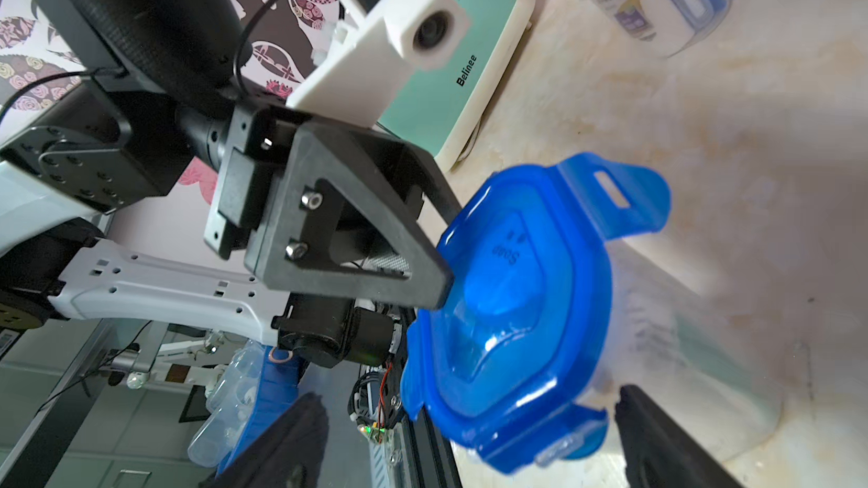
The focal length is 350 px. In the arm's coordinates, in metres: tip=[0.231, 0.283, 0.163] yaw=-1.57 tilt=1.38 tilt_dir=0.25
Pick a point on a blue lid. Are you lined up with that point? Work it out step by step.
Blue lid: pixel (505, 351)
Spot straight below the gripper: (490, 415)
Error right in the picture ≈ 0.007 m
Error up in the picture ≈ 0.015 m
Picture right, in the arm's axes = (cos(yaw), sin(yaw)) = (cos(-1.57), sin(-1.57)) = (0.001, -1.000)
Picture up, in the arm's axes = (-sin(yaw), cos(yaw)) = (1.000, 0.001)
Move = error right × picture right + error up × picture up = 0.007 × (0.001, -1.000) + 0.015 × (1.000, 0.001) = (0.015, -0.007) m
New position = tip + move = (0.231, 0.283) + (0.015, -0.007) = (0.246, 0.276) m
Length of the move = √(0.015² + (-0.007)²) = 0.017 m
Lined up (within 0.02 m)? 0.017 < 0.02, so yes
